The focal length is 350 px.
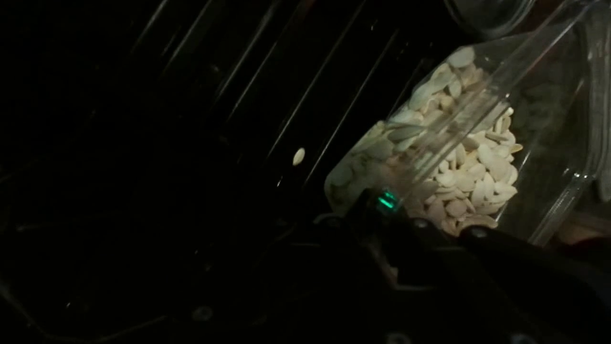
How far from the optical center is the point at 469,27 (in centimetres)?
37.1

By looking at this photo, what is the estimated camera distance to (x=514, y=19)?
0.395m
